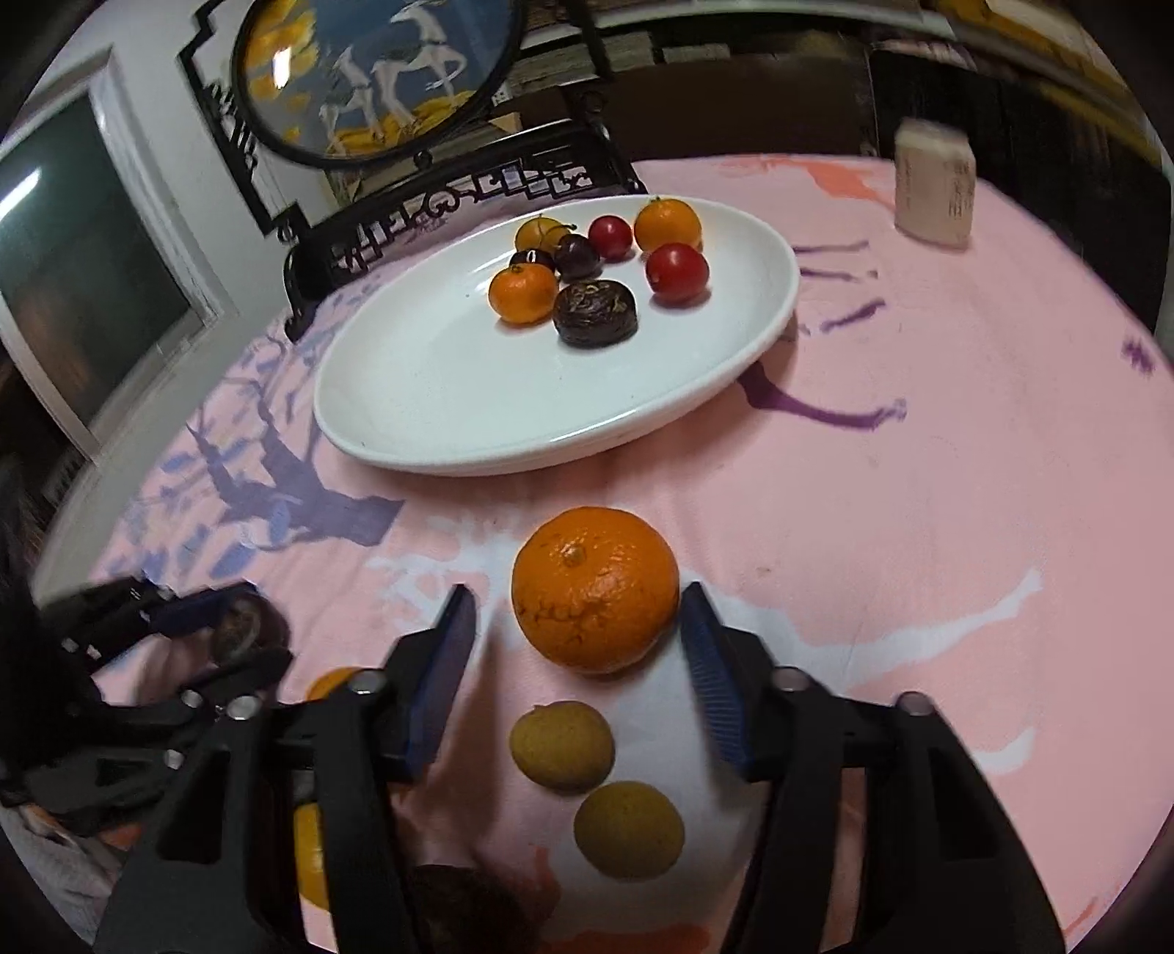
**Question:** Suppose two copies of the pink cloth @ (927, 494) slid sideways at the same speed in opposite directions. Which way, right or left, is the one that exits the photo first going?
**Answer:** Right.

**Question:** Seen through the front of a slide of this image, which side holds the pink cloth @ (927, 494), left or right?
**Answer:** Right.

